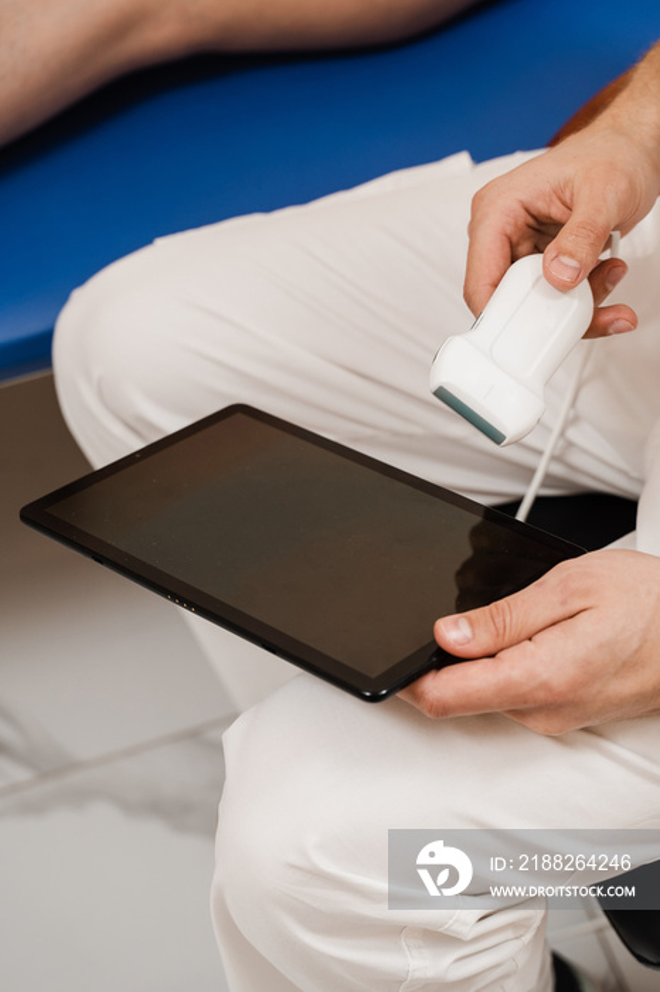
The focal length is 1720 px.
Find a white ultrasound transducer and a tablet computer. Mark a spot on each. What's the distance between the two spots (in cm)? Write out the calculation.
White ultrasound transducer: pixel (511, 352), depth ≈ 79.4 cm
Tablet computer: pixel (298, 546), depth ≈ 80.9 cm
Difference in the image plane ≈ 13.4 cm
Depth difference = 80.9 - 79.4 = 1.5 cm
Distance = √(difference in the image plane² + depth difference²) = √(13.4² + 1.5²) = 13.5 cm
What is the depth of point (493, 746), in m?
0.774
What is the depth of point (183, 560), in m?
0.797
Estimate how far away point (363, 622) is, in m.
0.760
